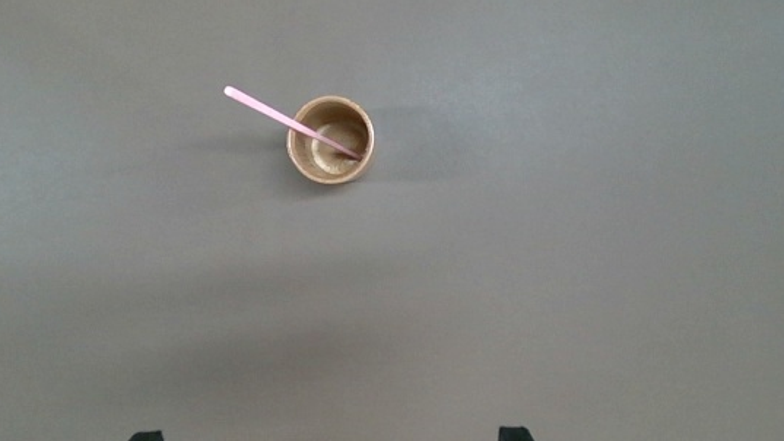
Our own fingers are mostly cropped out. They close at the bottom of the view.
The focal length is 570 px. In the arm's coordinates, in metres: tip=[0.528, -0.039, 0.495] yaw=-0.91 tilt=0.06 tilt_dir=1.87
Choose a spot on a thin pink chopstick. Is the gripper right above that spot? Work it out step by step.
Thin pink chopstick: at (297, 127)
Where the gripper would land: (382, 244)
Error right in the image: about -0.074 m
Error up in the image: about 0.125 m
Image right, in the arm's axes = (cos(yaw), sin(yaw)) = (cos(-0.91), sin(-0.91)) = (0.614, -0.790)
Image up, in the arm's axes = (-sin(yaw), cos(yaw)) = (0.790, 0.614)
Move = error right * image right + error up * image up = -0.074 * (0.614, -0.790) + 0.125 * (0.790, 0.614) = (0.053, 0.135) m
New position = tip + move = (0.528, -0.039) + (0.053, 0.135) = (0.581, 0.096) m
Length of the move = sqrt(0.053^2 + 0.135^2) = 0.145 m
Lined up (within 0.02 m)? 0.145 >= 0.02, so no
